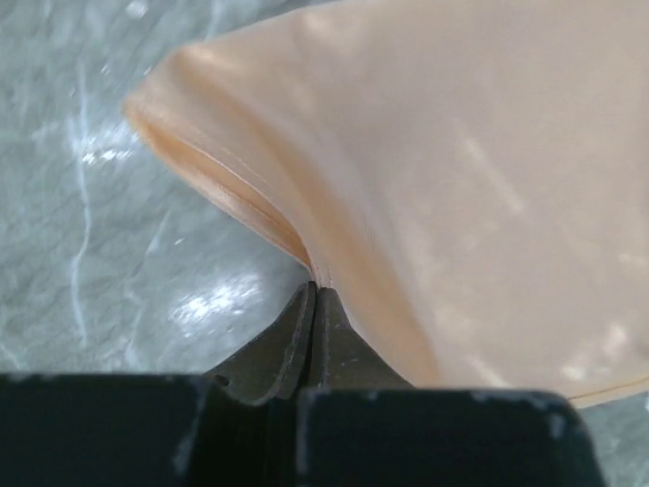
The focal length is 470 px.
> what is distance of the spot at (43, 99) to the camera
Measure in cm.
20.0 cm
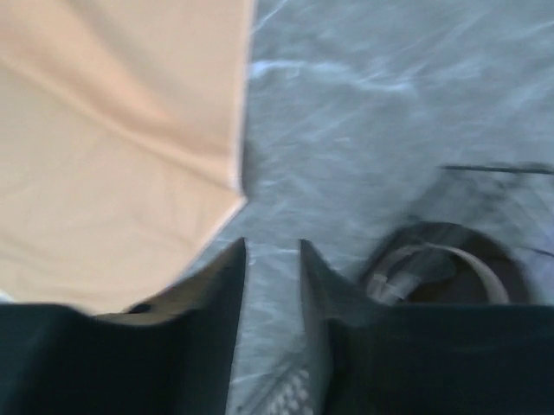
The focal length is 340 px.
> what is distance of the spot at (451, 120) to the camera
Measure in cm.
33.9 cm
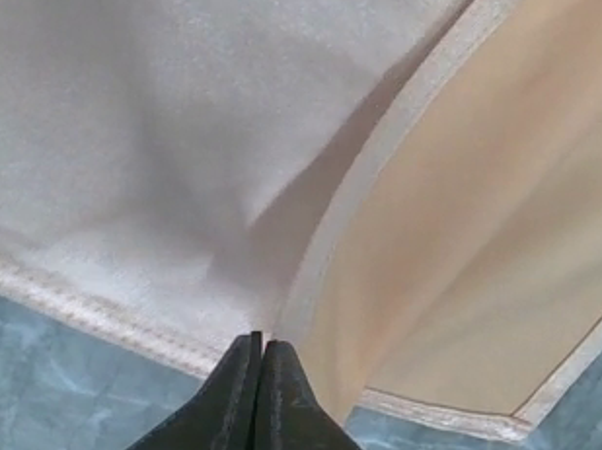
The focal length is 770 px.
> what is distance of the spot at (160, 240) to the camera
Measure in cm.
16.7 cm
